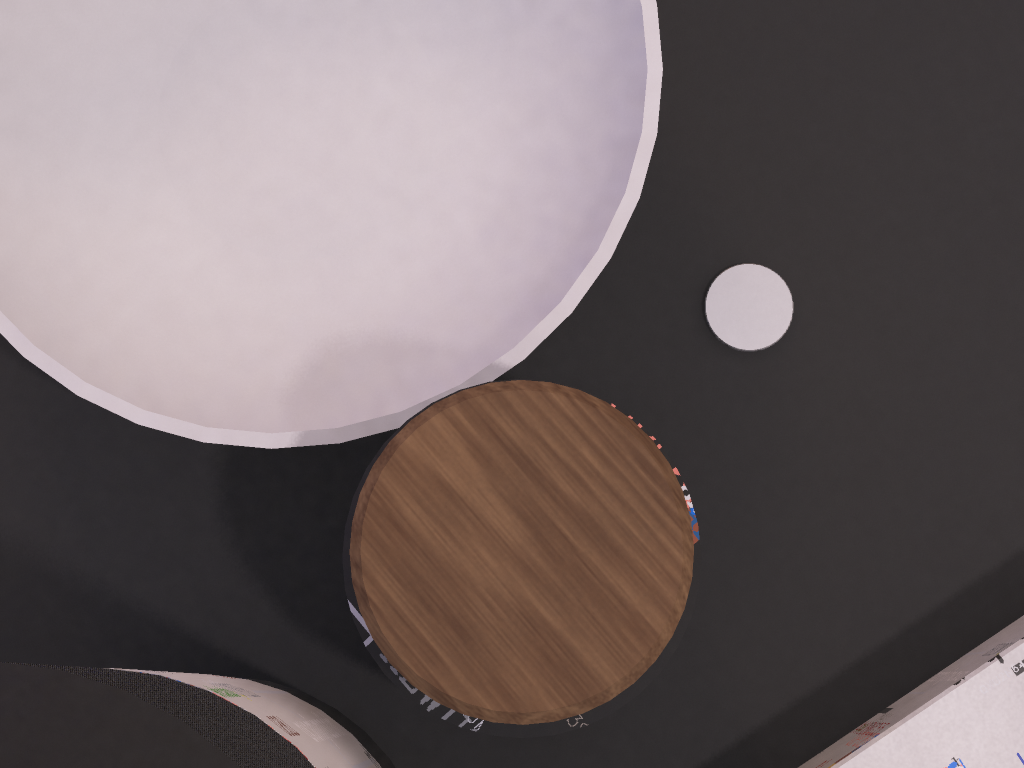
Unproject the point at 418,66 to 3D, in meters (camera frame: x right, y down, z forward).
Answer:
(-0.020, -0.068, 0.517)

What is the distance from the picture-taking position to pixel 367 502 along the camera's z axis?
41.1 cm

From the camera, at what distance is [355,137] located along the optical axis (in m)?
0.515

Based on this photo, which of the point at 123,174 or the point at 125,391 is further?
the point at 123,174

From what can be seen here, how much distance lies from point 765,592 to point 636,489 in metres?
0.104

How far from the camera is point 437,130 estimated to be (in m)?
0.515

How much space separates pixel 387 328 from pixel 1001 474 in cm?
13.4

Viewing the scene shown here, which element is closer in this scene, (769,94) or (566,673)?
(566,673)

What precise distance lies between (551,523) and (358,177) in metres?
0.130

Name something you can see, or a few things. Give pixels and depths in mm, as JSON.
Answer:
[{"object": "coin", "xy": [748, 307], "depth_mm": 512}]

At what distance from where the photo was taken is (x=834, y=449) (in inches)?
20.09

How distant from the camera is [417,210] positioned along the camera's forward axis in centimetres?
51.3

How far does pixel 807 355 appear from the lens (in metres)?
0.513

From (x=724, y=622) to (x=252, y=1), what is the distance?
0.168 m

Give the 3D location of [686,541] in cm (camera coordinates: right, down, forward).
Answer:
(3.0, 2.7, 41.1)

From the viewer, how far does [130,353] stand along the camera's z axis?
1.598 feet

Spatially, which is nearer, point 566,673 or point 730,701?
point 566,673

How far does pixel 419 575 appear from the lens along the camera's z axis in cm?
41.0
